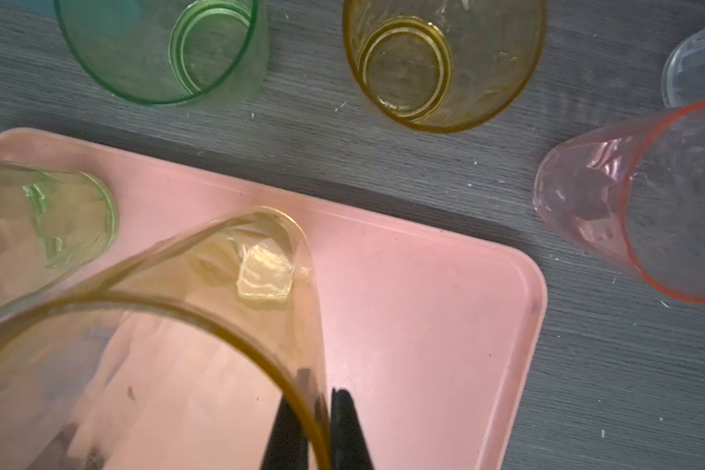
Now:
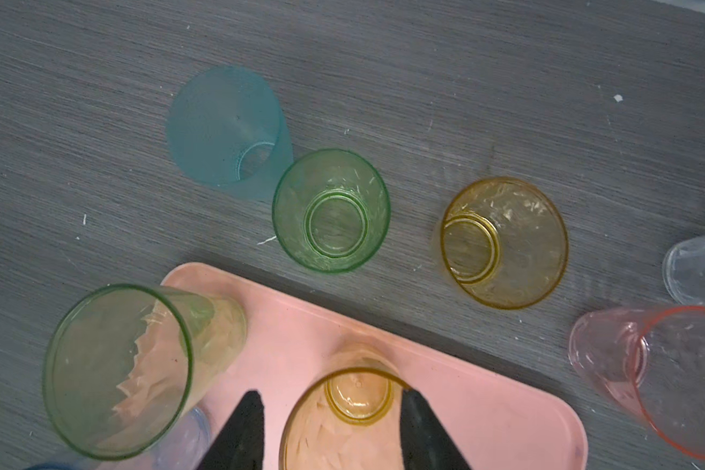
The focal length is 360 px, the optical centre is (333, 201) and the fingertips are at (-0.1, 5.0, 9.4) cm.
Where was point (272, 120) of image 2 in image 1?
out of view
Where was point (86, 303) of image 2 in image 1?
out of view
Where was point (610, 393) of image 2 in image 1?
[582, 236]
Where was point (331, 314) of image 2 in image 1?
[227, 179]
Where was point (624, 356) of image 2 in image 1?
[608, 183]
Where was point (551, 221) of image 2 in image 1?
out of view
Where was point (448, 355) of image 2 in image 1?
[382, 214]
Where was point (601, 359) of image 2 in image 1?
[575, 195]
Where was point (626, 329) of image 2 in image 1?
[616, 147]
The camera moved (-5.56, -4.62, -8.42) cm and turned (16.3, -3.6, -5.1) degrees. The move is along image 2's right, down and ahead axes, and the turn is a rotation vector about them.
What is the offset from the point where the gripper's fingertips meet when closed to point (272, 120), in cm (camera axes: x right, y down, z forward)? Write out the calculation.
Match in image 1: out of view, so can't triangulate
Depth ~ 26.3 cm
Right of the camera ~ -4.5 cm
Down from the camera ~ -5.6 cm
Offset = (right, down, depth) - fingertips = (-4.5, -5.6, 26.3) - (-0.1, 5.0, 9.4) = (-4.4, -10.6, 16.9) cm
Would closing now pinch that exact spot? no
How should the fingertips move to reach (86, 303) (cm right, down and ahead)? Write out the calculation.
Match in image 1: out of view, so can't triangulate
Depth ~ 19.8 cm
Right of the camera ~ -13.6 cm
Down from the camera ~ 5.2 cm
Offset = (right, down, depth) - fingertips = (-13.6, 5.2, 19.8) - (-0.1, 5.0, 9.4) = (-13.5, 0.2, 10.4) cm
Would closing now pinch that exact spot? no
